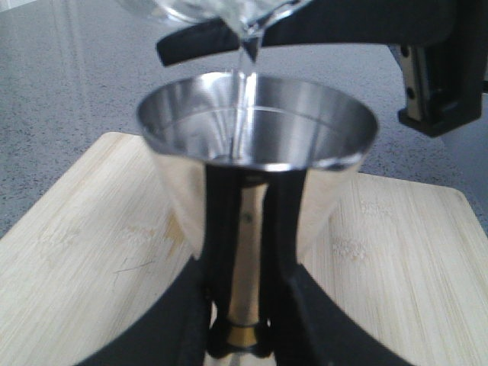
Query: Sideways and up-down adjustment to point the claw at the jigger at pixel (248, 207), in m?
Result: 0.000 metres right / 0.046 metres up
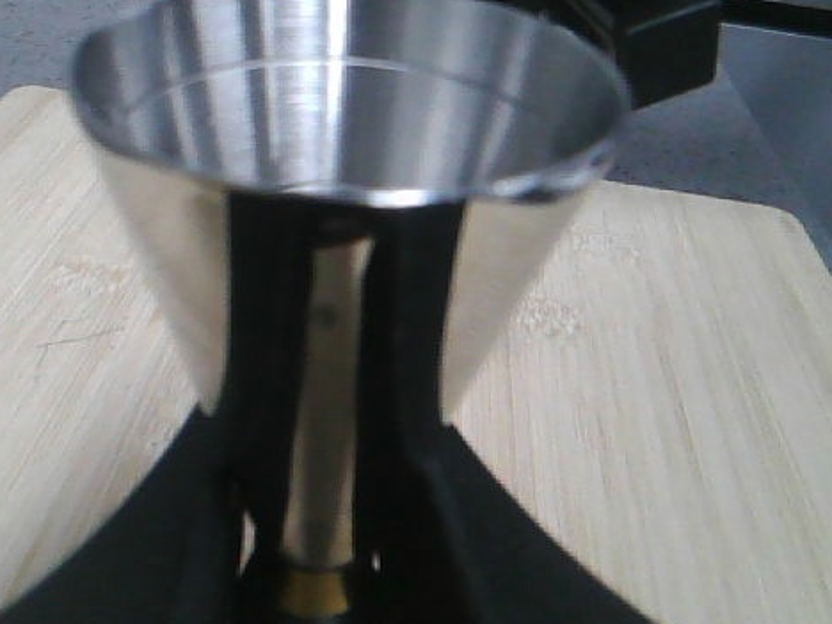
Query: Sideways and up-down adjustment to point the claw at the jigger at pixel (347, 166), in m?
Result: 0.003 metres right / 0.042 metres up
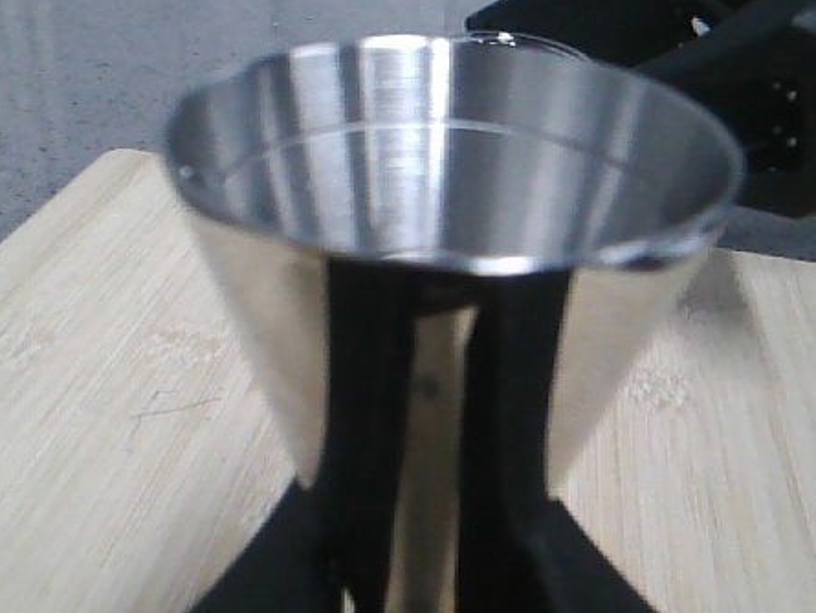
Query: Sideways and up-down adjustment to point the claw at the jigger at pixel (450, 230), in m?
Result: 0.003 metres right / 0.043 metres up
